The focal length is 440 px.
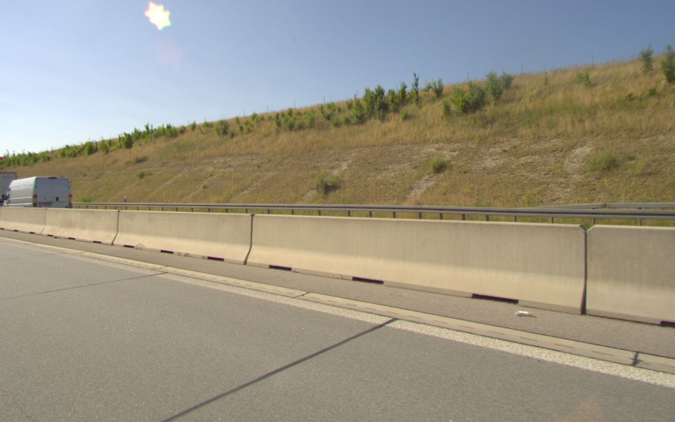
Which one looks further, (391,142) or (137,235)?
(391,142)

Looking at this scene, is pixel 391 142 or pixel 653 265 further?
pixel 391 142

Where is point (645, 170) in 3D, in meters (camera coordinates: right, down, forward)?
(14.84, -1.92, 22.15)

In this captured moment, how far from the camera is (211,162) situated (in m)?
51.6

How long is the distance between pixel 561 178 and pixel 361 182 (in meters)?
13.1

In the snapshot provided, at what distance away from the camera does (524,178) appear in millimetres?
25205

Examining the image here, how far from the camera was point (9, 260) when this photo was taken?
33.1ft

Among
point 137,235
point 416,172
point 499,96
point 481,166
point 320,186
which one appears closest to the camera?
point 137,235

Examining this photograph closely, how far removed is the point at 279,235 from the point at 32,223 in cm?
1423

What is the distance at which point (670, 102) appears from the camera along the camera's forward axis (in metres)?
26.6

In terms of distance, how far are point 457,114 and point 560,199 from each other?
1539cm

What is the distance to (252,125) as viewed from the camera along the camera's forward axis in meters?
56.4

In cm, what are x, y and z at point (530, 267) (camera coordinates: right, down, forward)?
(245, 70, 579)

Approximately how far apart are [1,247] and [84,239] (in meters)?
2.34

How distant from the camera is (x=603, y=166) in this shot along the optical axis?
23.1 m

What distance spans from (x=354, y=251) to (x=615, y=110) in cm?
2766

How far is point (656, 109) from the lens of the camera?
1042 inches

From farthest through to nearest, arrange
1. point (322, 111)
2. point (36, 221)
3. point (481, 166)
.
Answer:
point (322, 111) → point (481, 166) → point (36, 221)

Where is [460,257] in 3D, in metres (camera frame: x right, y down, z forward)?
(1.72, 0.62, 6.33)

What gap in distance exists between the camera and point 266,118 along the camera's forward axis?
59.5m

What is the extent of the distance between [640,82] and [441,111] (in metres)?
13.6

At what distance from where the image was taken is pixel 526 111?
32.3 metres
